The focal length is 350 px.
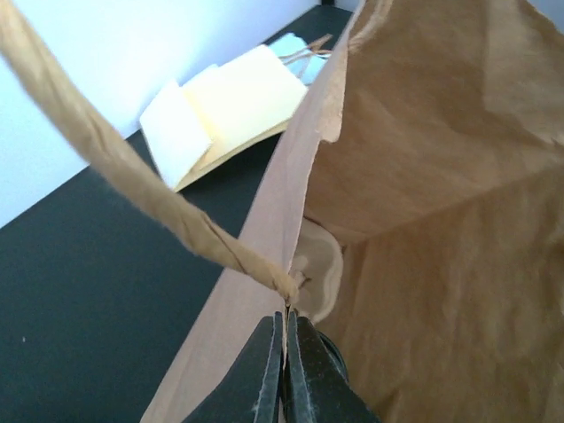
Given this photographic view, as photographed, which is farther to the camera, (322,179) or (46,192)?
(46,192)

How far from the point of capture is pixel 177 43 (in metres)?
0.627

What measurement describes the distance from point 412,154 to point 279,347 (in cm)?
12.7

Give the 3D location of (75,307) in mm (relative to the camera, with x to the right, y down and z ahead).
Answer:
(-266, 124, 444)

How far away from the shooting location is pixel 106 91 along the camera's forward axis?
0.578 meters

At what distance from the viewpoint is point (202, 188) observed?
0.529 metres

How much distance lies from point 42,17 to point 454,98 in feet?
1.815

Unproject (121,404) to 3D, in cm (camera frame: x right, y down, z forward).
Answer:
(-17.4, 20.8, 36.9)

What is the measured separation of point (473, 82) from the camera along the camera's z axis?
0.442ft

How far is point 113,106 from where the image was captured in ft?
1.972

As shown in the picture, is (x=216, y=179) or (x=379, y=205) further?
(x=216, y=179)

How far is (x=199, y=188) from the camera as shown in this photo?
52.9 cm

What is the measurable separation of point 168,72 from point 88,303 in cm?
42.8

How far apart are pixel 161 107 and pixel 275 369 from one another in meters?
0.614

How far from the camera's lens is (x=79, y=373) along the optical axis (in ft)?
1.295

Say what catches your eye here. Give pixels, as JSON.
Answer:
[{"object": "pulp carrier", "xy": [323, 265]}, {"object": "twisted handle", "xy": [159, 199]}]

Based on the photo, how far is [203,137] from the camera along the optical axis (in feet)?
1.675

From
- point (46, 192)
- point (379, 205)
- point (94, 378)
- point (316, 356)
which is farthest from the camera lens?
point (46, 192)
